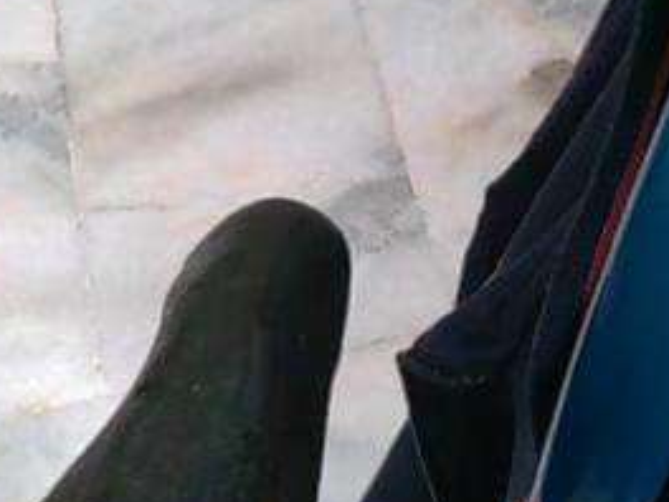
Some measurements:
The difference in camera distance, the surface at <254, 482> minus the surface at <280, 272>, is -2.1 cm.
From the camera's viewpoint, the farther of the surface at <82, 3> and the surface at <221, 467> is the surface at <82, 3>.
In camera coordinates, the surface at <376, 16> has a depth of 113.9 cm.
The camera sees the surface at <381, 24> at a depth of 113.5 cm.
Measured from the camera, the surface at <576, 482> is 8.2 cm away.
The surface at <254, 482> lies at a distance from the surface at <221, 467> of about 0.3 cm.
